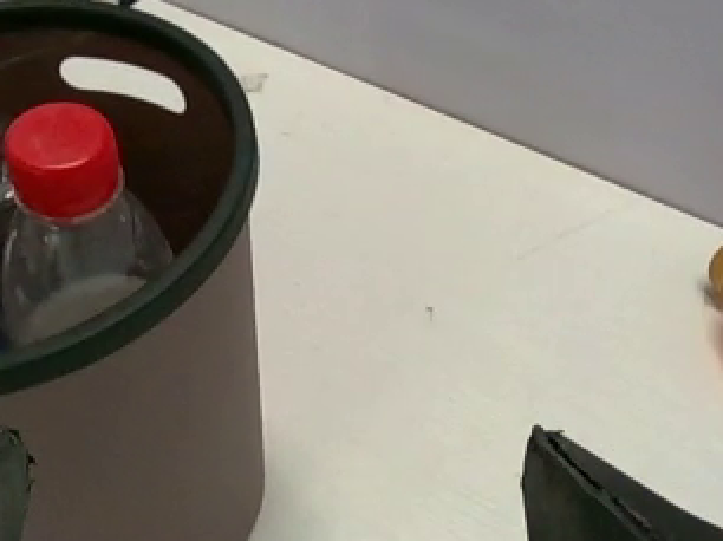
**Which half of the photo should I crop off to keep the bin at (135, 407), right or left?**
right

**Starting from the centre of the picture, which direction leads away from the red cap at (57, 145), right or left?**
right

